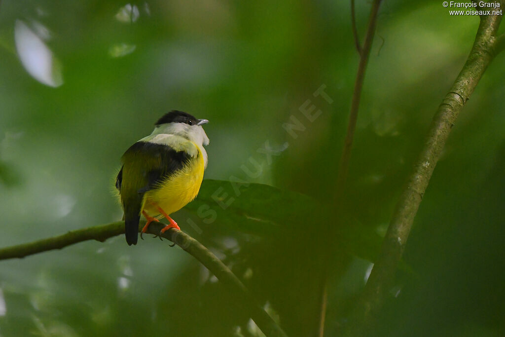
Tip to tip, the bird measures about 98 millimeters.
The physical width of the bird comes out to 56 millimeters.
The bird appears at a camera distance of 479 millimeters.
